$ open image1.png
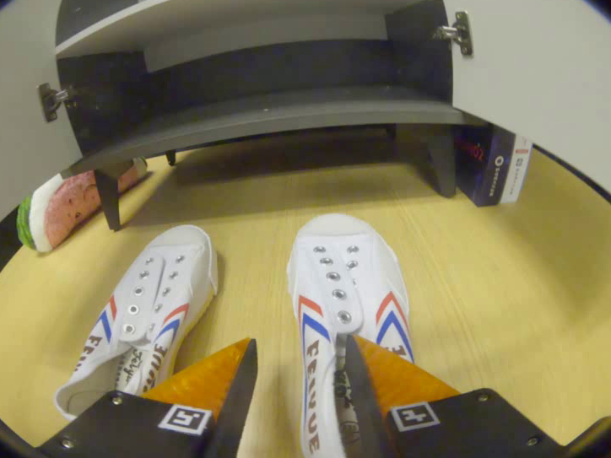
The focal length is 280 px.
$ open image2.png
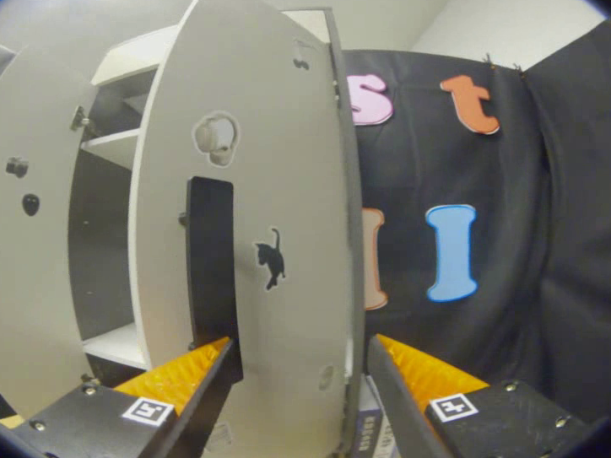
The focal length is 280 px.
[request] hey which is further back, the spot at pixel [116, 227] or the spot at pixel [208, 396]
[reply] the spot at pixel [116, 227]
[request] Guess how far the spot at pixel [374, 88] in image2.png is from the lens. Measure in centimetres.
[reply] approx. 74.5 centimeters
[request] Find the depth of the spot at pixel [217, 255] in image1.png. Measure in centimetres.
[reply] approx. 26.2 centimeters
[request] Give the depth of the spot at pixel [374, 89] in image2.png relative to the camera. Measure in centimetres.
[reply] approx. 74.4 centimeters
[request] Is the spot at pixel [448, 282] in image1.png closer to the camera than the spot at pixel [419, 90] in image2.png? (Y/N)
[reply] Y
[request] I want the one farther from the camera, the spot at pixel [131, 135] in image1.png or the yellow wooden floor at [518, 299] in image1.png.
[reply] the spot at pixel [131, 135] in image1.png
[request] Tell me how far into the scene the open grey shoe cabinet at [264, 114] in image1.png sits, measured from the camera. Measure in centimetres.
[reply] approx. 24.2 centimeters
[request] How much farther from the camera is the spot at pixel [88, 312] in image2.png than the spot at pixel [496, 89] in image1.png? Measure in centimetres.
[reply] 24.0 centimeters
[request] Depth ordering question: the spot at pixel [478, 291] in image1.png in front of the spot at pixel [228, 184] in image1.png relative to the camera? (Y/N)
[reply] Y
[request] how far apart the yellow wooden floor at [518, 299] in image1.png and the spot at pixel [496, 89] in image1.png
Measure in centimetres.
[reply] approx. 20.6 centimeters
